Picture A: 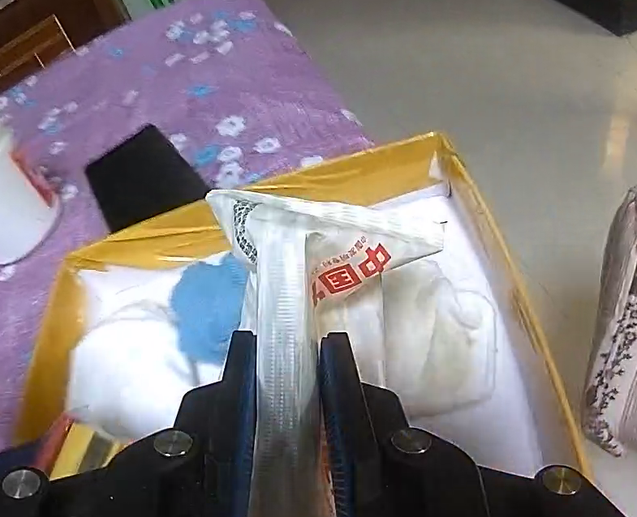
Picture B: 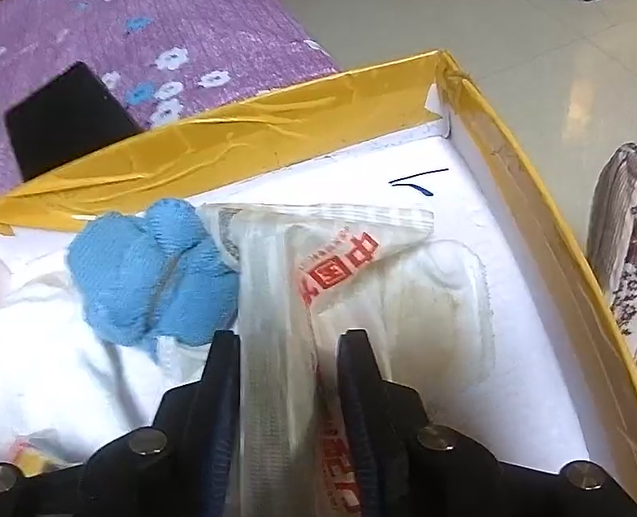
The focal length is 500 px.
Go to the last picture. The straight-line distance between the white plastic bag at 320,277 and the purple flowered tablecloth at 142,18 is 0.331 m.
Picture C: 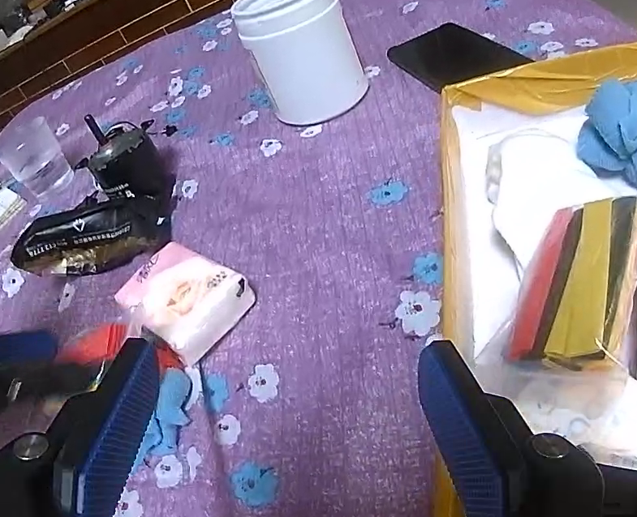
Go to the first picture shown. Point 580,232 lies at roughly 1.119 m from the camera.
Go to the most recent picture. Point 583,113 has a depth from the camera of 0.275 m.
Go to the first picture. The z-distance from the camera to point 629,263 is 0.429 m.
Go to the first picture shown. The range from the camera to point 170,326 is 0.250 m.
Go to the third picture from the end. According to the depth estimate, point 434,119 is 1.523 m from the camera.
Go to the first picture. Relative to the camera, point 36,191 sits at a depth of 0.355 m.
